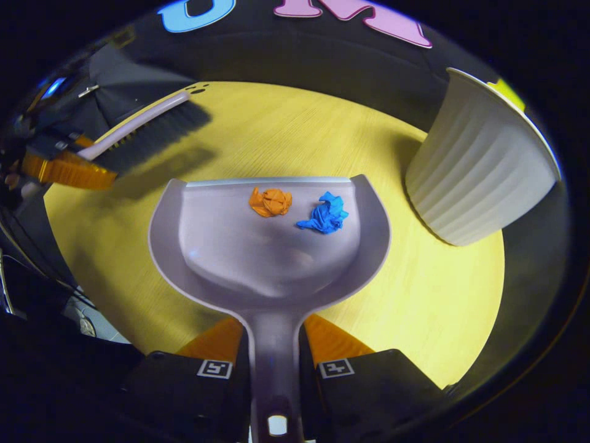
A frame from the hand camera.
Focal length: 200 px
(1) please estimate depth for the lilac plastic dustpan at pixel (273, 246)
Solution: 0.183 m.
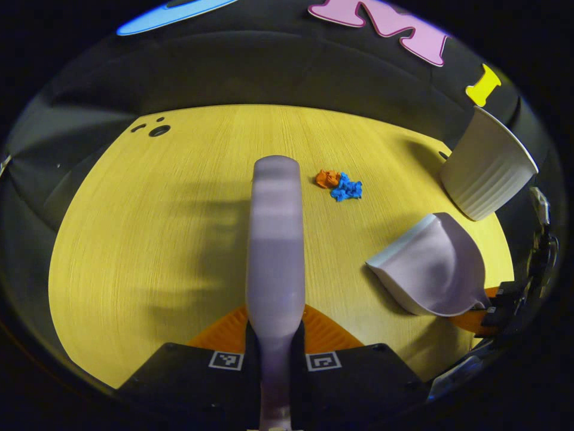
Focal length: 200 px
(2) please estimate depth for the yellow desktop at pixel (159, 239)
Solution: 0.194 m.
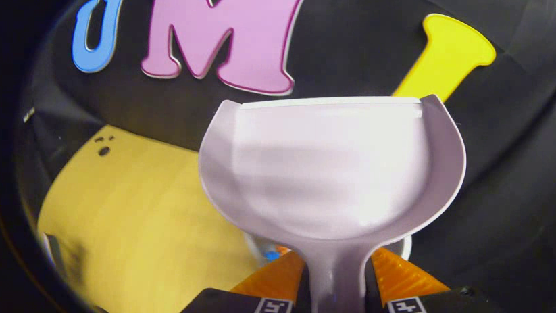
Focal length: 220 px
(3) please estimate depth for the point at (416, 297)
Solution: 0.056 m.
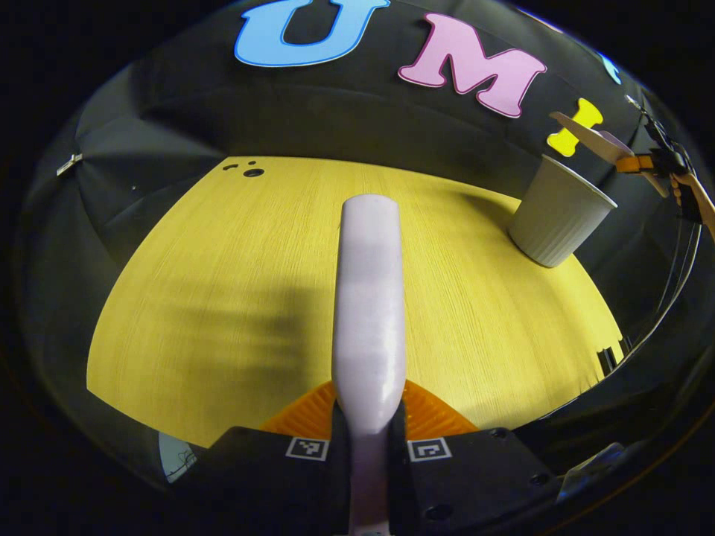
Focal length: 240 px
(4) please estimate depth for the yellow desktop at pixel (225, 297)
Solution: 0.268 m.
